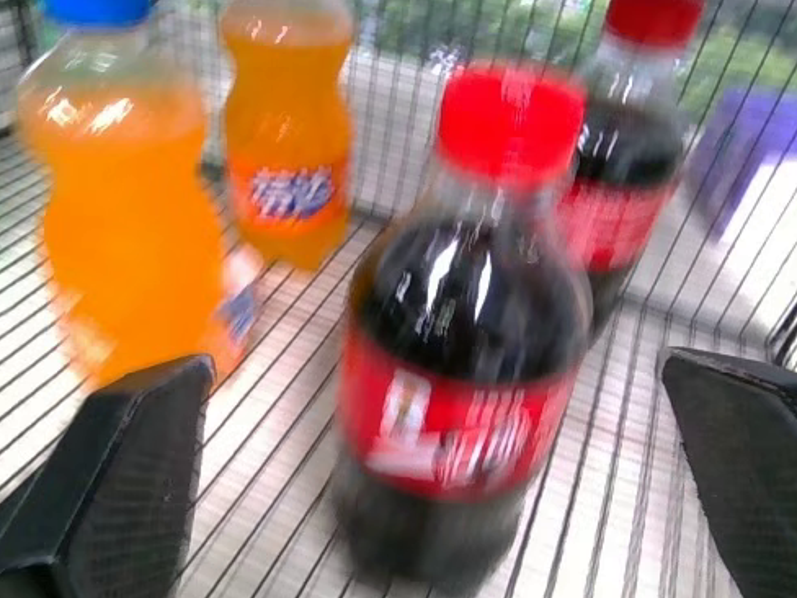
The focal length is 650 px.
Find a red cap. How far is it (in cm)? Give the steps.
Pixel: (508, 126)
Edge pixels: (441, 115), (577, 136)
Size in the image = sqrt((577 - 441)^2 + (136 - 115)^2) = 138 px
Actual size ≈ 3.0 cm
Depth = focal length * actual size / size in the image = 650 * 3.0 / 138 = 14.1 cm
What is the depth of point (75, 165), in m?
0.188
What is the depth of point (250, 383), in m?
0.279
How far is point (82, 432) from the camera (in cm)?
7.1
